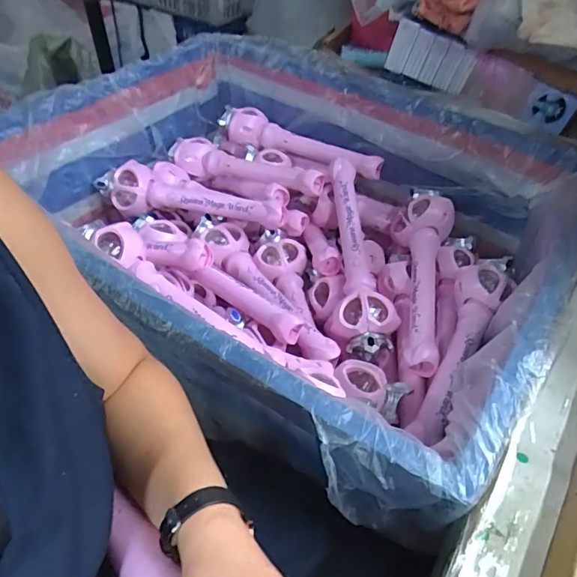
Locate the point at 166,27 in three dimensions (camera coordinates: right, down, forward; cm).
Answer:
(-48.4, -103.9, 185.9)

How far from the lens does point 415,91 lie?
2.735 feet

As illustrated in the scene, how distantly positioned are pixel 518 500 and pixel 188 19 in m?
1.913

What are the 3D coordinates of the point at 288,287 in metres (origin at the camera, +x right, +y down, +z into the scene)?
(0.001, -0.002, 0.797)

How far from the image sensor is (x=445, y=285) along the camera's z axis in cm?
78.6

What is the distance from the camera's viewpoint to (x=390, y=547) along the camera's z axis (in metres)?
0.476

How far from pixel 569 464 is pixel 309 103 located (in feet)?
2.464

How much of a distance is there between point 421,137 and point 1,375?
0.766 metres

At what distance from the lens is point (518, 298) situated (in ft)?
1.693

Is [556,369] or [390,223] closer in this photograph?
[556,369]

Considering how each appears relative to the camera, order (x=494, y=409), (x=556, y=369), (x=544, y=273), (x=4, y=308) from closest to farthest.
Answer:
(x=4, y=308) → (x=494, y=409) → (x=556, y=369) → (x=544, y=273)

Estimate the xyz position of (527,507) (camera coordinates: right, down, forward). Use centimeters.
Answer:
(19.5, 17.8, 38.0)

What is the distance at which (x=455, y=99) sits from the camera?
78.6 cm

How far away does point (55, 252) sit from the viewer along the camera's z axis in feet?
0.942

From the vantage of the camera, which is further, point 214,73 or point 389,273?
point 214,73

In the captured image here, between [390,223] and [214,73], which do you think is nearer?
[390,223]

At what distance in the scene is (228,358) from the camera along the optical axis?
1.455 feet

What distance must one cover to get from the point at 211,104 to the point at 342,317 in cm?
58.8

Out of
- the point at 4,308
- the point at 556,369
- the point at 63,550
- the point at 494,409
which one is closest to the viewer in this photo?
the point at 4,308

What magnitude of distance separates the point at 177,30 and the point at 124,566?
1.965m

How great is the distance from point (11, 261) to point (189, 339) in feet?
0.844

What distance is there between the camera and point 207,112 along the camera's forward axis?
1032mm

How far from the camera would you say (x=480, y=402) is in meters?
0.423
